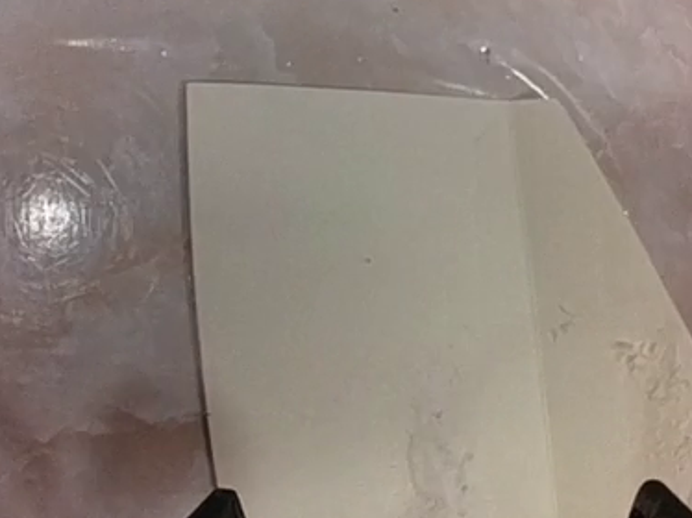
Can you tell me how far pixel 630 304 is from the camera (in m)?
0.229

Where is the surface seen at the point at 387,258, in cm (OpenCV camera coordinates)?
(1.2, 0.0, 19.5)

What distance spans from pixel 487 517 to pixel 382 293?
8.1cm

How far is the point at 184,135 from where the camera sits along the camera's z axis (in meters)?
0.177

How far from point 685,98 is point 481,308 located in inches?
5.80

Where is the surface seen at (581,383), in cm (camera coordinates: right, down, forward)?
(8.1, 4.5, 21.6)

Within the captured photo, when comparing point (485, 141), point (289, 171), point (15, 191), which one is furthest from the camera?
point (485, 141)

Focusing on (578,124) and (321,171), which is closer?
(321,171)

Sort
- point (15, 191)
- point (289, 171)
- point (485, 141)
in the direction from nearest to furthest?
point (15, 191) → point (289, 171) → point (485, 141)

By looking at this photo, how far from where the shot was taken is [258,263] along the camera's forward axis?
7.10 inches

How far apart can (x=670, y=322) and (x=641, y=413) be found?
0.039m

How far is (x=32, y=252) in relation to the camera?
0.521 ft

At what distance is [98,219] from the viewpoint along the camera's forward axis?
166 millimetres

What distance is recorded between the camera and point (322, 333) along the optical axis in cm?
18.5

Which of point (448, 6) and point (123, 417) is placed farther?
point (448, 6)

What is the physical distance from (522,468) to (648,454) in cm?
6.1

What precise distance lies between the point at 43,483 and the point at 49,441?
0.012m

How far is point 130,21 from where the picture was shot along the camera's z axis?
0.571 feet

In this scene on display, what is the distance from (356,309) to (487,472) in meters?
0.068

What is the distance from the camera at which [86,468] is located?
15.7 centimetres

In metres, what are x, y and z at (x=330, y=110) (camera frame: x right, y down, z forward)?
(-0.005, -0.045, 0.194)

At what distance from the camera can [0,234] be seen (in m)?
0.156

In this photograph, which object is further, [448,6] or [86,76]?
[448,6]
